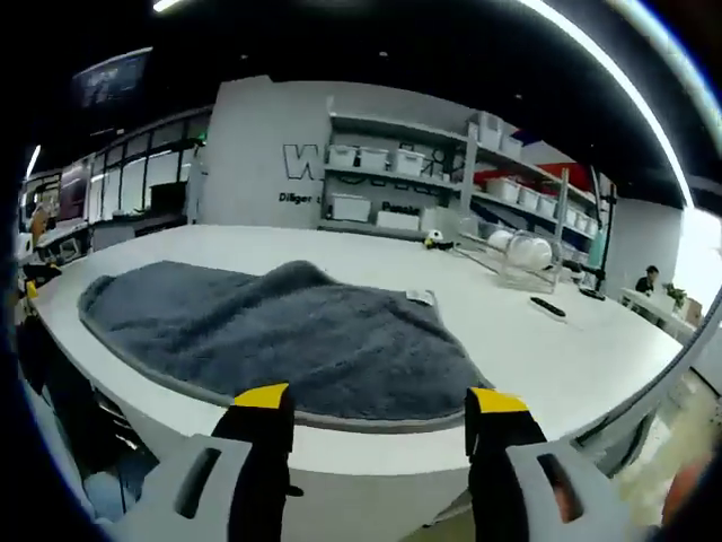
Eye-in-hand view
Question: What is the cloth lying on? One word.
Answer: Table

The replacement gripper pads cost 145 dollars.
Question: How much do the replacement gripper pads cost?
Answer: The replacement gripper pads cost 145 dollars.

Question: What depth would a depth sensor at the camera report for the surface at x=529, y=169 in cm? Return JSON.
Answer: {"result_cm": 236}

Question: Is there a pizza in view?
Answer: No, there isn't.

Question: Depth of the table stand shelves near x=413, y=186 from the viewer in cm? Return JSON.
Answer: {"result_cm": 281}

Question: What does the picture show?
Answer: A fisheye view of a crumpled gray cloth on a white table, with two yellow-tipped gripper fingers in front and shelves of white bins behind.

